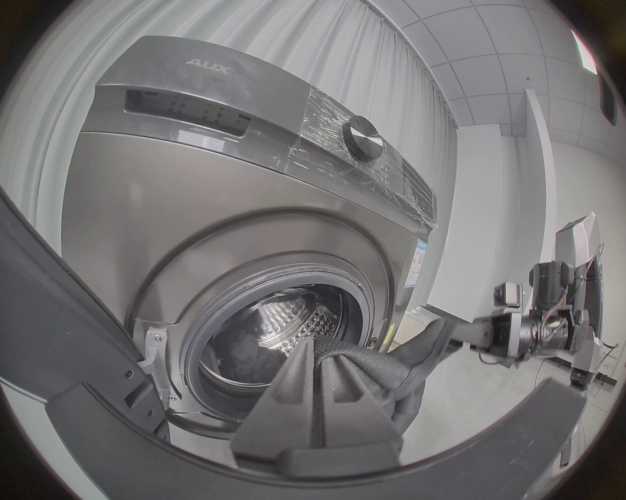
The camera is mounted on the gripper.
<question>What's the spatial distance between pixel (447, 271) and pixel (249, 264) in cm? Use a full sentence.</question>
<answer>The distance from pixel (447, 271) to pixel (249, 264) is 256.8 cm.</answer>
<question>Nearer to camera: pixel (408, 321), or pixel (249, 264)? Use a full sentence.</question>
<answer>Checking pixel (408, 321) against pixel (249, 264), the one with less depth is pixel (249, 264).</answer>
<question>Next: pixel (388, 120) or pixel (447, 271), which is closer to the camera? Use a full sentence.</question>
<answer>Of pixel (388, 120) and pixel (447, 271), nearest the camera position is pixel (388, 120).</answer>
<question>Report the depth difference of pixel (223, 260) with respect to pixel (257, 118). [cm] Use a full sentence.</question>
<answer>Behind pixel (257, 118), at a greater camera distance, sits pixel (223, 260), by 3.6 cm.</answer>
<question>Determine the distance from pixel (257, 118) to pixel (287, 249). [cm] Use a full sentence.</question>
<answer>The vector from pixel (257, 118) to pixel (287, 249) has a length of 13.3 cm.</answer>
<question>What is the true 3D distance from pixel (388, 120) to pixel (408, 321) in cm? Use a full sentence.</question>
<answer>Pixel (408, 321) lies at a distance from pixel (388, 120) of about 128.2 cm.</answer>
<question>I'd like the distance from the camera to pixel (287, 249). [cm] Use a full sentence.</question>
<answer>Along the camera's viewing axis, pixel (287, 249) is 18.8 cm out.</answer>
